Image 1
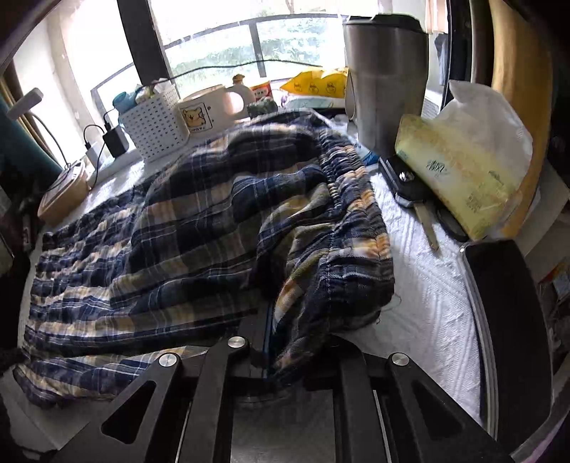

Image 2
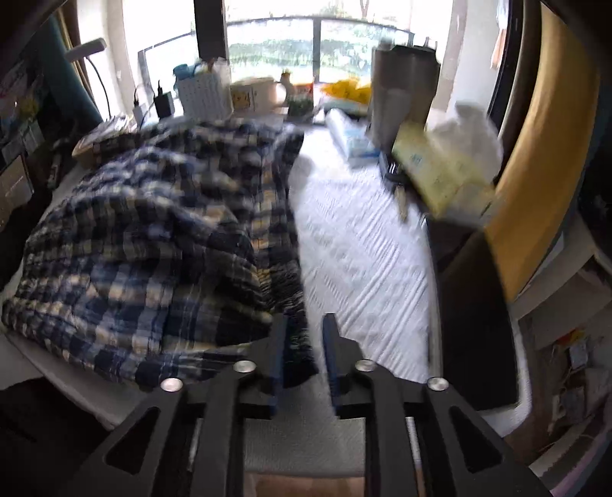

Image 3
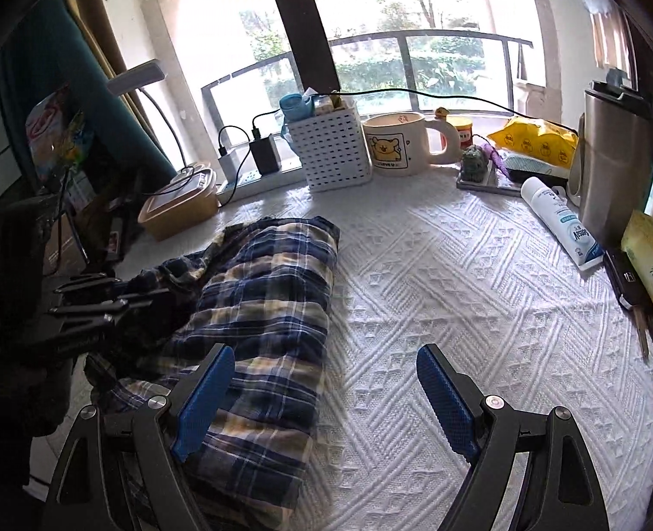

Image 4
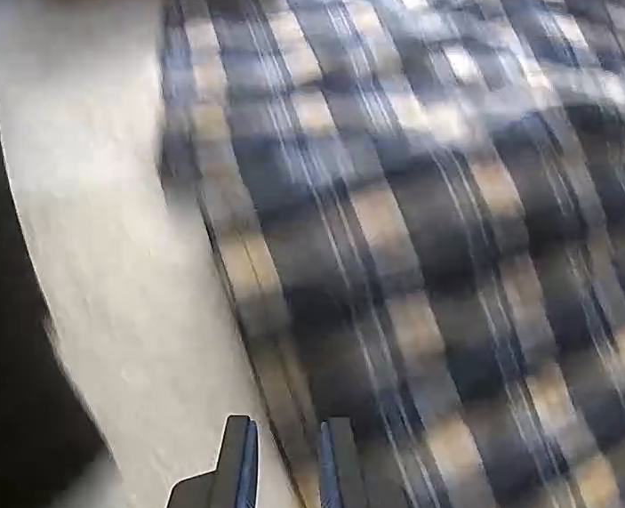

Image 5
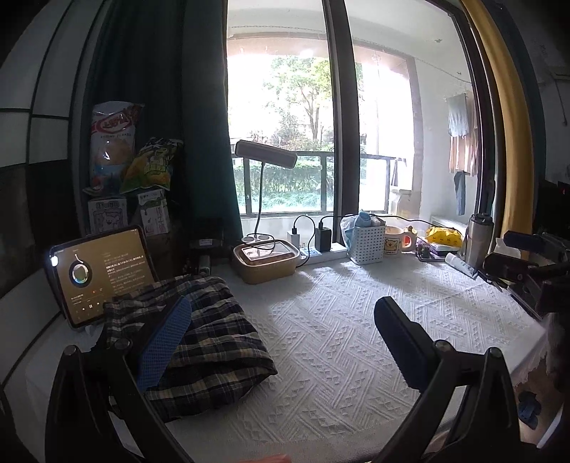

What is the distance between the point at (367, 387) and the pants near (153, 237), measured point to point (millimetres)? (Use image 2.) Measured point to point, the point at (367, 387) and the pants near (153, 237) are 182mm apart.
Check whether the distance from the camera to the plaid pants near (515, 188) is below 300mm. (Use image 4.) yes
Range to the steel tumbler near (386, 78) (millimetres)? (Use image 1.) The depth of the steel tumbler near (386, 78) is 140mm.
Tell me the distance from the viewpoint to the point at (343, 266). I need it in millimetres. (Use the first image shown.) The point at (343, 266) has a depth from the camera of 77mm.
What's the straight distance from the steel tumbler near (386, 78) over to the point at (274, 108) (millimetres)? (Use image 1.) In the real scene, the steel tumbler near (386, 78) and the point at (274, 108) are separated by 199mm, point to point.
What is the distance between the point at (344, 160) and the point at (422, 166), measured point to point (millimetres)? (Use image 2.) The vector from the point at (344, 160) to the point at (422, 166) has a length of 107mm.
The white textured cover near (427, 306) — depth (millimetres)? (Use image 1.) The white textured cover near (427, 306) is at a depth of 117mm.
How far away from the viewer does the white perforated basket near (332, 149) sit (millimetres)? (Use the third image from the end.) The distance between the lens and the white perforated basket near (332, 149) is 342mm.
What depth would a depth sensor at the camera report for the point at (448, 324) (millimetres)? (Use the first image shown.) The point at (448, 324) appears at a camera distance of 106mm.
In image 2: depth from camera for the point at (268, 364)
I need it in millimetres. The camera's distance to the point at (268, 364) comes out to 79mm.
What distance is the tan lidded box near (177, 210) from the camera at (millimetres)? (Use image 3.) Relative to the camera, the tan lidded box near (177, 210) sits at a depth of 401mm.
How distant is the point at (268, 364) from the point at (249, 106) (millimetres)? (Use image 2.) From the point at (249, 106) to the point at (268, 364) it is 465mm.
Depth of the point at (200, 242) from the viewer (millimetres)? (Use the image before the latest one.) The point at (200, 242) is at a depth of 205mm.
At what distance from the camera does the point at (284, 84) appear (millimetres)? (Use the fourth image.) From the lens, the point at (284, 84) is about 262mm away.
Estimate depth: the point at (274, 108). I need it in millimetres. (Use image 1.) Looking through the camera, the point at (274, 108) is about 296mm away.
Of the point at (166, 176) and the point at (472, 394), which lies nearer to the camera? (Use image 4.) Of the point at (166, 176) and the point at (472, 394), the camera is closer to the point at (472, 394).
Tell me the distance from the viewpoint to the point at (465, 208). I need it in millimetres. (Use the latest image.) The picture puts the point at (465, 208) at a depth of 1525mm.
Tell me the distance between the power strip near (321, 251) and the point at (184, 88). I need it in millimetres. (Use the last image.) Straight-line distance, the power strip near (321, 251) to the point at (184, 88): 597mm.
